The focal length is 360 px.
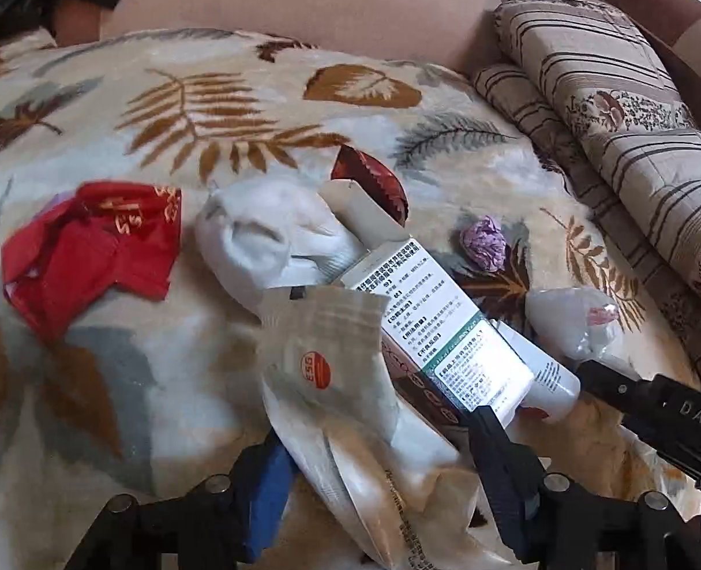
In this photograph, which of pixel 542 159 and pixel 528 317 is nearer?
pixel 528 317

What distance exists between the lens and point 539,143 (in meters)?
0.43

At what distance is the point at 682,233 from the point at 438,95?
0.33 meters

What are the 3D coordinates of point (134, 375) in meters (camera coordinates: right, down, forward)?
(-0.080, 0.031, 0.110)

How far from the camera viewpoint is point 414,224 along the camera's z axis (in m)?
0.22

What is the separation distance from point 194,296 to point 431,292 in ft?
0.31

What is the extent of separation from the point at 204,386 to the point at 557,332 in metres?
0.18

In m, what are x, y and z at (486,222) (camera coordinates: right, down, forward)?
(0.086, -0.042, 0.213)

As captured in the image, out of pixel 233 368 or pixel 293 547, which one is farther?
pixel 233 368

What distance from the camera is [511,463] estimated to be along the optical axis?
0.248 ft

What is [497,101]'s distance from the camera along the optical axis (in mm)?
466

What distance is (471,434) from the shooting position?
100 millimetres

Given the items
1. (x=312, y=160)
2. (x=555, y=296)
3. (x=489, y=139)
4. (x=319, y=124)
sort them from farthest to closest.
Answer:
(x=489, y=139) → (x=319, y=124) → (x=312, y=160) → (x=555, y=296)

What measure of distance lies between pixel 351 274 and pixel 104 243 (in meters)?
0.09

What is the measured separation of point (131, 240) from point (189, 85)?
6.86 inches

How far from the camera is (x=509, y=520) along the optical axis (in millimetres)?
65

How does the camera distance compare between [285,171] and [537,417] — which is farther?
[285,171]

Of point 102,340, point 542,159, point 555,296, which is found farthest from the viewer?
point 542,159

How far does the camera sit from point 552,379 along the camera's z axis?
14.6 cm

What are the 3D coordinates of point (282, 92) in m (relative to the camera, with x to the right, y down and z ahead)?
(-0.059, -0.161, 0.261)

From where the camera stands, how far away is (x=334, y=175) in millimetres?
157

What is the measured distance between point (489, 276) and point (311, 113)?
0.18 meters

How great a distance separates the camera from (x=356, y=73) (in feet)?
1.14
